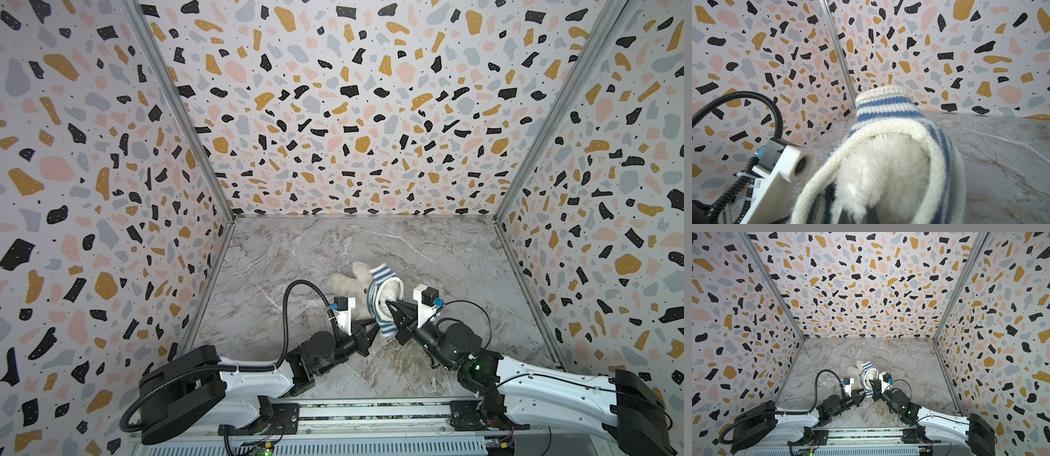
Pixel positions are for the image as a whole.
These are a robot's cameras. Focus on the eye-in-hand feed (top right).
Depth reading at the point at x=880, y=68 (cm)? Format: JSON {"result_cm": 74.3}
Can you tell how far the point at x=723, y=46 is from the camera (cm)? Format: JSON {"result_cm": 48.2}
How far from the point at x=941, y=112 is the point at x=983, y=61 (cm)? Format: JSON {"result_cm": 21.6}
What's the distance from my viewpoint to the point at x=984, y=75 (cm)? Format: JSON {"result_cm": 52.5}
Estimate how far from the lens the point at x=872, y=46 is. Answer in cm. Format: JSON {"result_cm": 71.5}
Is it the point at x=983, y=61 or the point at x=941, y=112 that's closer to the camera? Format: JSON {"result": "point at x=983, y=61"}
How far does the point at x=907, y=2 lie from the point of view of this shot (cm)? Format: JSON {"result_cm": 55.7}
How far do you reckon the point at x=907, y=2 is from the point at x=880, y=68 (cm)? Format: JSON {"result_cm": 26.8}
